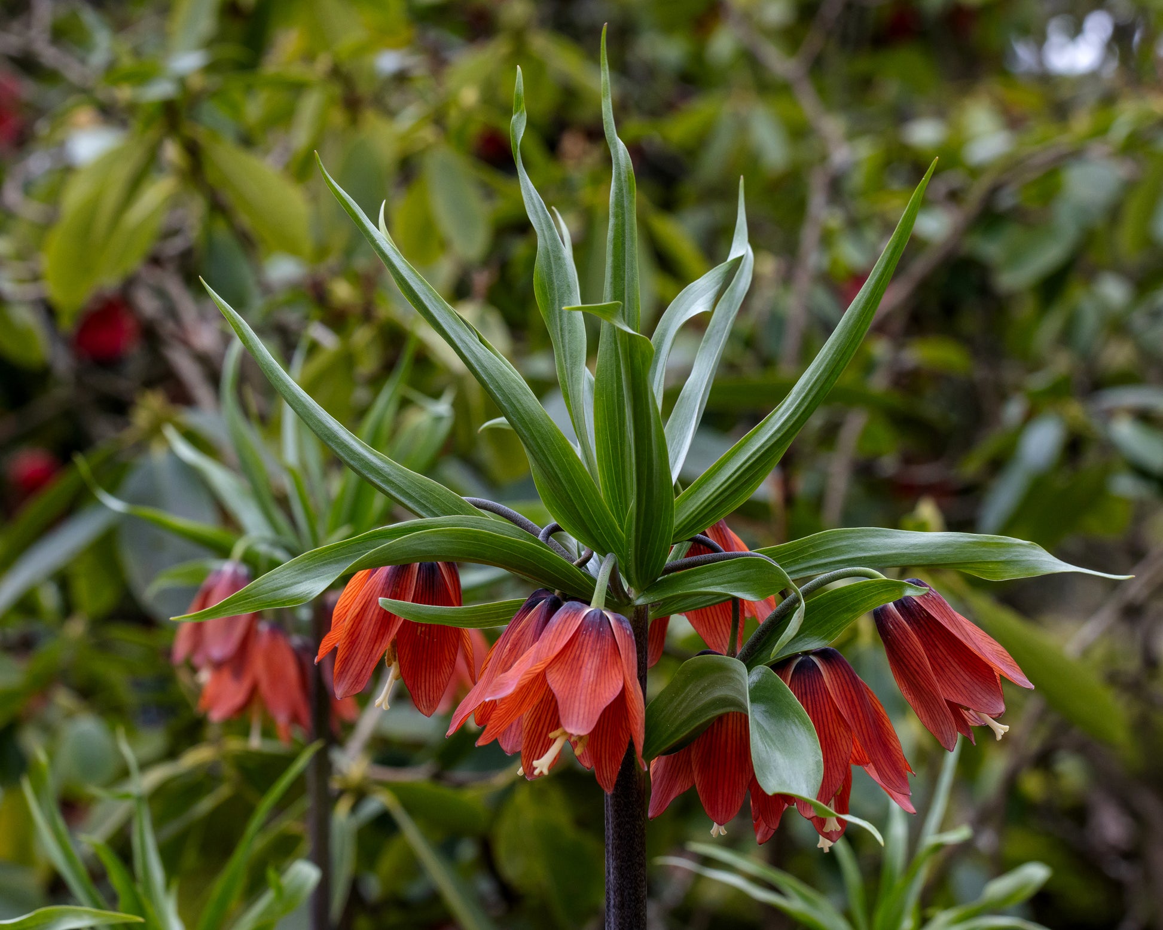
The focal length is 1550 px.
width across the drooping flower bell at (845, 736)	0.050 metres
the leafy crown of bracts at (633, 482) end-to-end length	0.253 metres
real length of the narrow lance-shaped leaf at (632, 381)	0.149 metres
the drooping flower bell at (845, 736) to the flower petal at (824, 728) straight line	0.009 metres
